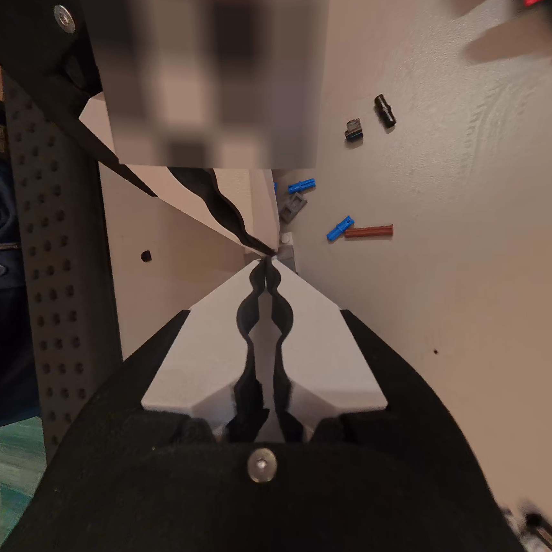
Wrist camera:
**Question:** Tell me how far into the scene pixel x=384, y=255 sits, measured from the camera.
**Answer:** Estimated at 5.4 inches.

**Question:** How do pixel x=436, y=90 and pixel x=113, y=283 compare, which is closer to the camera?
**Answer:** Pixel x=436, y=90, I think.

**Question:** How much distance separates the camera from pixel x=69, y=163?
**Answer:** The depth is 8.4 inches.

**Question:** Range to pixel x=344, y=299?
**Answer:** 5.7 inches or so.

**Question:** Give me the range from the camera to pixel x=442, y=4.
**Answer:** Around 5.2 inches.

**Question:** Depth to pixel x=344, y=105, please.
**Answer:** Somewhere near 5.8 inches.

